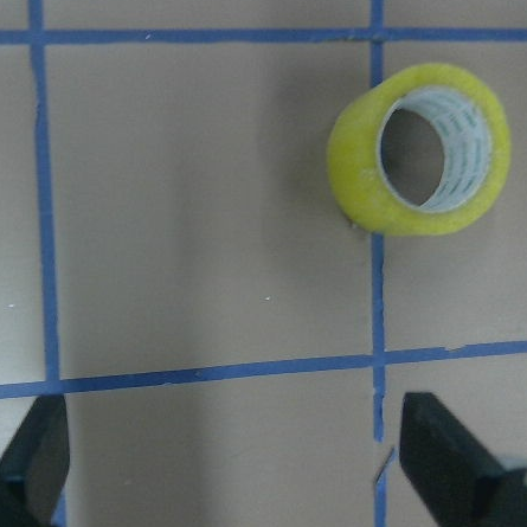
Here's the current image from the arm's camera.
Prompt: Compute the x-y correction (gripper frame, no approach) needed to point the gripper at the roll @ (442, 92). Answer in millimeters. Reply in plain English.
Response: The in-plane displacement from the gripper axis to the roll @ (442, 92) amounts to 147mm right and 113mm up.

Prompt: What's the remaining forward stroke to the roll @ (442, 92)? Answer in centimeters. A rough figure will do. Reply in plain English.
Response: Projected onto the approach axis, the distance from the fingertips to the roll @ (442, 92) comes to 24cm.

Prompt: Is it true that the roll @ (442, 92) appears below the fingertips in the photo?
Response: No.

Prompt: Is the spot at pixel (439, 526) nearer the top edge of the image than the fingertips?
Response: No.

